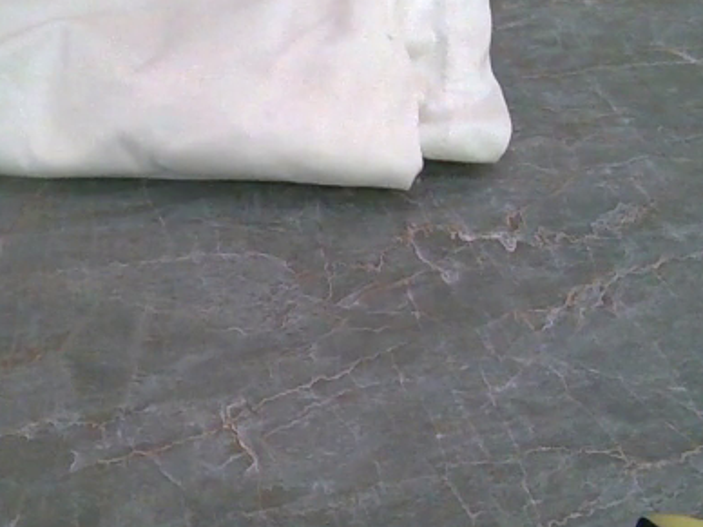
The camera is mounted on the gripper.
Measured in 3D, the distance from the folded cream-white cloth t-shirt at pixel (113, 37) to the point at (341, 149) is 4.0 in.
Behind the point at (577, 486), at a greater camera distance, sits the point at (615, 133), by 3.8 in.
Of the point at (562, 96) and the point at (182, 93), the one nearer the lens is the point at (182, 93).
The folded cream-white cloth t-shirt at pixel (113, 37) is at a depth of 10.3 in.
